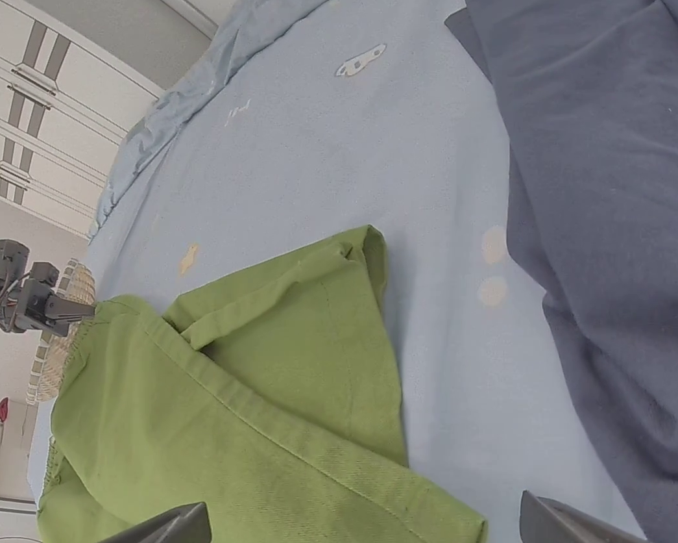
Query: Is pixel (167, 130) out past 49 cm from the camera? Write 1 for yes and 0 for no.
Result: 1
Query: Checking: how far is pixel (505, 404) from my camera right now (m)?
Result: Maybe 0.092 m.
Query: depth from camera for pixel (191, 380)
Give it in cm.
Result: Around 17.1 cm.
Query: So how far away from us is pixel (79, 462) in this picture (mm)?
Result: About 216 mm from the camera.
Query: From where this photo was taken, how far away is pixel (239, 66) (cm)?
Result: About 59.8 cm from the camera.
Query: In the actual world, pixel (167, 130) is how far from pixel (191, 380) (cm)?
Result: Approximately 79.6 cm.
